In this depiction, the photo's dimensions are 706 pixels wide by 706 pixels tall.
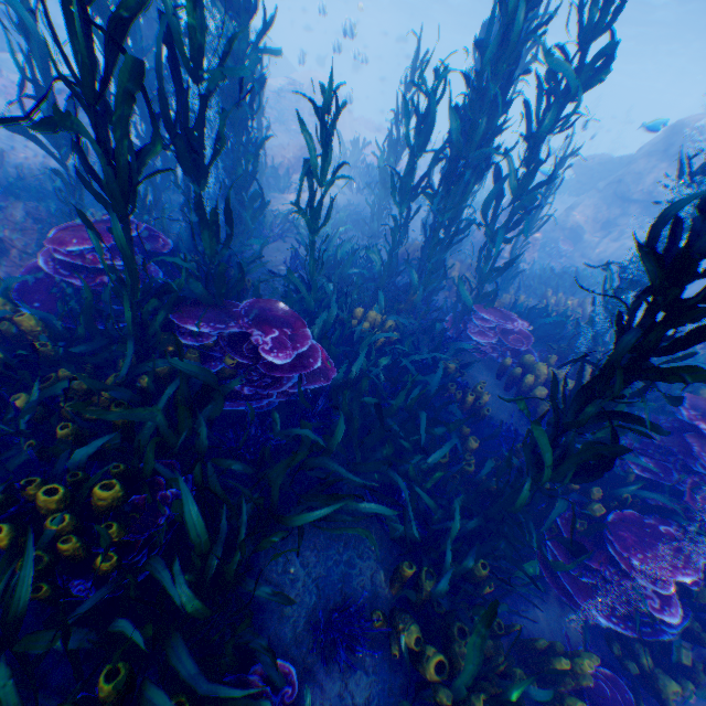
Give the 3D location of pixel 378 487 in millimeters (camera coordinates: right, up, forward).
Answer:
(317, -1637, 4312)

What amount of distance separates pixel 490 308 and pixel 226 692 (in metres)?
6.53

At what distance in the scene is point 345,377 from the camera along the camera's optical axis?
4.87 metres

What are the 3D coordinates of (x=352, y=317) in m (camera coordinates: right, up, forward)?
(-0.01, 0.63, 6.16)

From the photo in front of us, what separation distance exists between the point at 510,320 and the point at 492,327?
331 mm

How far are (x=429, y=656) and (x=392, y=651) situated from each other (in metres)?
0.35

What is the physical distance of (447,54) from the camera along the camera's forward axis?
76250 millimetres

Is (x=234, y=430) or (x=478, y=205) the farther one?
(x=478, y=205)

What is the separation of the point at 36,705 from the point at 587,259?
17428 mm

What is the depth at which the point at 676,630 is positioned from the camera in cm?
370

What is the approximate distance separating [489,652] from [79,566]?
343 centimetres

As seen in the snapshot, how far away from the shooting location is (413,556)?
393cm

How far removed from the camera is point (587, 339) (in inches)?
224

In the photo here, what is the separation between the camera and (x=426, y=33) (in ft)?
191

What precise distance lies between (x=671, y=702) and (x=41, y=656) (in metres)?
5.59

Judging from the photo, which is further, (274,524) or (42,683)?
(274,524)

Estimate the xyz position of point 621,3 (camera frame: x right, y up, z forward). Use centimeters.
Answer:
(334, 434, 439)

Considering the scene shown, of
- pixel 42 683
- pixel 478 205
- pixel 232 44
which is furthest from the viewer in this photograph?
pixel 478 205

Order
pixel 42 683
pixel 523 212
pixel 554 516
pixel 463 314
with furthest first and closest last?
pixel 463 314 → pixel 523 212 → pixel 554 516 → pixel 42 683

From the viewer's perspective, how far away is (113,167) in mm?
2654

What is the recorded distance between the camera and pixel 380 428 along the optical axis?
4.29 meters

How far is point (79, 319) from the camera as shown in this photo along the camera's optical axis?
3.60 meters

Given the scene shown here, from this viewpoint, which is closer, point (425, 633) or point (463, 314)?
point (425, 633)
